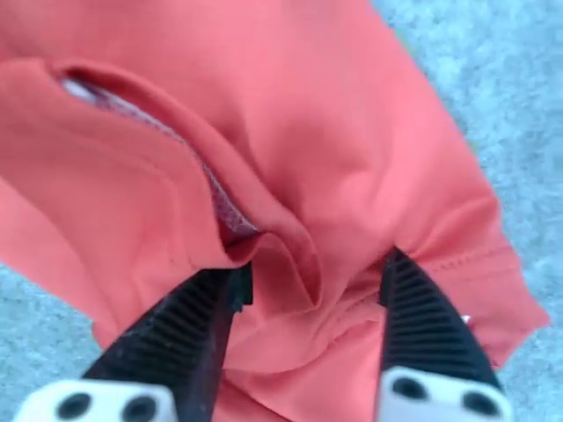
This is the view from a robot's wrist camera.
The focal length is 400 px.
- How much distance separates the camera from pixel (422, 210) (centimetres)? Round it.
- about 13 cm
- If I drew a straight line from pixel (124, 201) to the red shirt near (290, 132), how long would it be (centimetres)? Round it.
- about 6 cm
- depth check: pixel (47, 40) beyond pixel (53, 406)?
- yes
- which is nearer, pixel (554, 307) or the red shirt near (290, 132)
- the red shirt near (290, 132)
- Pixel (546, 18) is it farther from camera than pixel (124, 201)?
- no
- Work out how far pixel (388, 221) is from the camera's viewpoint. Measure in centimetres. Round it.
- about 13 cm
